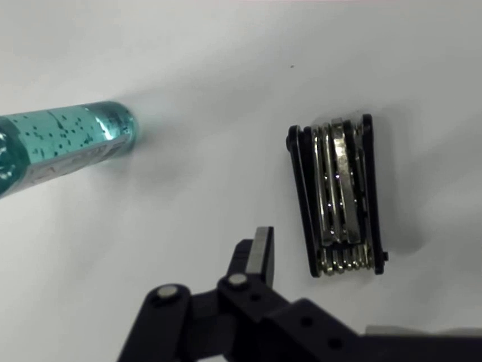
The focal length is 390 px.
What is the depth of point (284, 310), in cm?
9.6
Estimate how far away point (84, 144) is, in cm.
19.5
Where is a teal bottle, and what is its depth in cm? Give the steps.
Position in the image: (7, 153)
Edge pixels: (24, 112), (44, 181)
Size in pixels = sqrt((44 - 24)^2 + (181 - 112)^2) = 72 px
True size ≈ 3.1 cm
Depth = focal length * true size / size in pixels = 390 * 3.1 / 72 = 16.8 cm
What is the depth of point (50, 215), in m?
0.27
